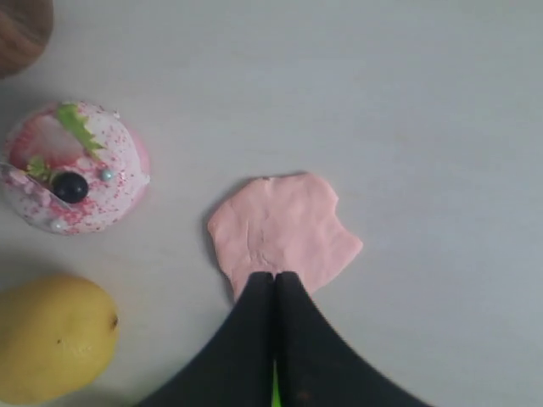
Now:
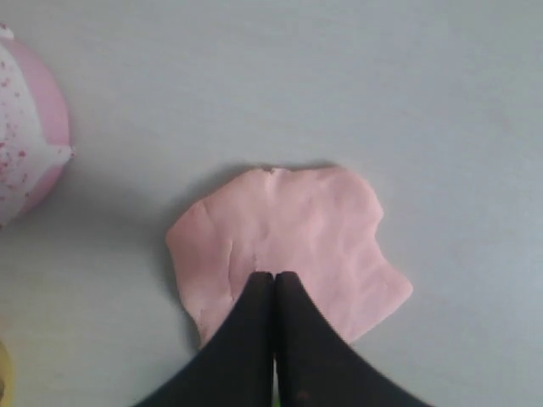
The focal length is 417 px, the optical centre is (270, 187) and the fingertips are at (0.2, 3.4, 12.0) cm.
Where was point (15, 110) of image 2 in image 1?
[129, 153]
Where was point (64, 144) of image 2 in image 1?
[147, 172]
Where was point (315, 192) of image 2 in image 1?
[295, 189]
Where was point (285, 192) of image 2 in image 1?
[277, 191]
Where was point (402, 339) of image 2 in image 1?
[360, 278]
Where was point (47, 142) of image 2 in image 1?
[141, 171]
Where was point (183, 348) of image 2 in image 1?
[222, 299]
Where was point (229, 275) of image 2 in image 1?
[248, 244]
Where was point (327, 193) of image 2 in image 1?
[302, 189]
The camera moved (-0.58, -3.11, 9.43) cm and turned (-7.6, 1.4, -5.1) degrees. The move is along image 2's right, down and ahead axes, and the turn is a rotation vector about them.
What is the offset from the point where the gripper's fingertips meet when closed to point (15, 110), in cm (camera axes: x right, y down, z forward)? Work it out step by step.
In image 1: (129, 153)
Lens distortion: small
With the camera's turn undone = (129, 153) rotated by (7.6, -1.4, 5.1) degrees = (120, 83)
Shift in x = 120 - 15 = 105 px
Pixels from centre = 120 - 270 = -150 px
Depth = (focal length * move right - pixels from centre * move ahead) / shift = (417 * (-0.58) - (-150) * 9.43) / 105 = (-241.86 - (-1414.5)) / 105 = 1172.64 / 105 = 11.2 cm
Right of the camera = (x - centre x) * depth / focal length = (15 - 270) * 11.2 / 417 = -6.8 cm
Down from the camera = (y - centre y) * depth / focal length = (110 - 187) * 11.2 / 417 = -2.1 cm
Offset = (right, down, depth) - fingertips = (-6.8, -2.1, 11.2) - (0.2, 3.4, 12.0) = (-7.0, -5.5, -0.8) cm
Between the fingers? no
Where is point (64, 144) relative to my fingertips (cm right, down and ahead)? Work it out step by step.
In image 1: (147, 172)
Lens distortion: small
With the camera's turn undone = (147, 172) rotated by (7.6, -1.4, 5.1) degrees = (138, 104)
Shift in x = 138 - 64 = 74 px
Pixels from centre = 138 - 270 = -132 px
Depth = (focal length * move right - pixels from centre * move ahead) / shift = (417 * (-0.58) - (-132) * 9.43) / 74 = (-241.86 - (-1244.76)) / 74 = 1002.9 / 74 = 13.6 cm
Right of the camera = (x - centre x) * depth / focal length = (64 - 270) * 13.6 / 417 = -6.7 cm
Down from the camera = (y - centre y) * depth / focal length = (144 - 187) * 13.6 / 417 = -1.4 cm
Offset = (right, down, depth) - fingertips = (-6.7, -1.4, 13.6) - (0.2, 3.4, 12.0) = (-6.9, -4.8, 1.6) cm
Between the fingers? no
